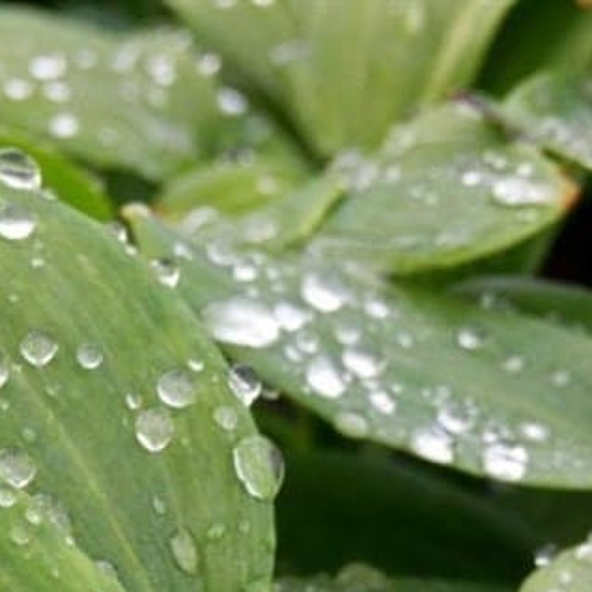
[request] What's the distance from my viewpoint to the green leaf at <443, 197>?
[reply] about 25.2 cm
[request] Quick one: depth of the small water bead at <241, 322>?
[reply] about 22.2 cm
